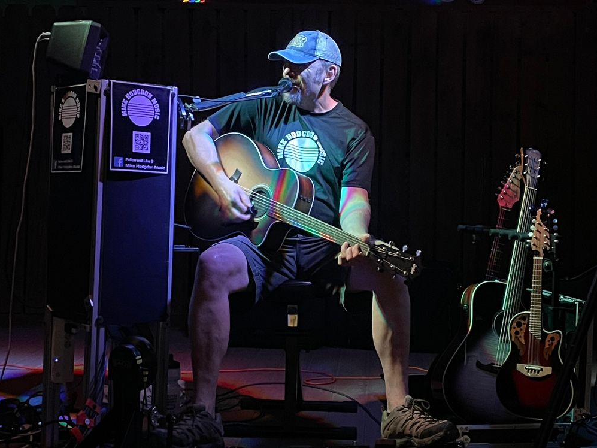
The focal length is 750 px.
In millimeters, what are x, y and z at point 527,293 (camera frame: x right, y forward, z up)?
(984, 3186, -297)

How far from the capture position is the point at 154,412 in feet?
9.25

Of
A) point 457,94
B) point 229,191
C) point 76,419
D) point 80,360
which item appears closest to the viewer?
point 76,419

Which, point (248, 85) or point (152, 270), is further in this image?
point (248, 85)

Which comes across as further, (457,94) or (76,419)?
(457,94)

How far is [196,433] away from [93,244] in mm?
774

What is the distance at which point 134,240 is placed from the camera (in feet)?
9.08

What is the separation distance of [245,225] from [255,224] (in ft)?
0.14

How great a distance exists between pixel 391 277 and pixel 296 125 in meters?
0.81

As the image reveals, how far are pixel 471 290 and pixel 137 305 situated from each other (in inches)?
55.7

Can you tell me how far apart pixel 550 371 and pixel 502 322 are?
0.90ft

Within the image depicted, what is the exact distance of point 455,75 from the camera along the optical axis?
5.42 meters

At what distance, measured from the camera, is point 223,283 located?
9.92 ft

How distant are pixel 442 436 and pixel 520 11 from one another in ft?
11.9

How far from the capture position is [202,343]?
118 inches

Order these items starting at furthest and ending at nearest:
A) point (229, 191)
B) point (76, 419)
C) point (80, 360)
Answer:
point (80, 360)
point (229, 191)
point (76, 419)

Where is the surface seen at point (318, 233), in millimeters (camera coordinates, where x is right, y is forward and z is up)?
(86, 3134, -41)

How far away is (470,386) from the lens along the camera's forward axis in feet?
10.3

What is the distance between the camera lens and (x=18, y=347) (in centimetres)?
485

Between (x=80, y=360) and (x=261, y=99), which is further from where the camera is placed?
(x=80, y=360)

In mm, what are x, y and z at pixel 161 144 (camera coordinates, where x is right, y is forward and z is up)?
(-517, 2831, 302)

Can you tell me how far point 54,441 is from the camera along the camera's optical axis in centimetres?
269

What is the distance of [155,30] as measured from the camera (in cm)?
561
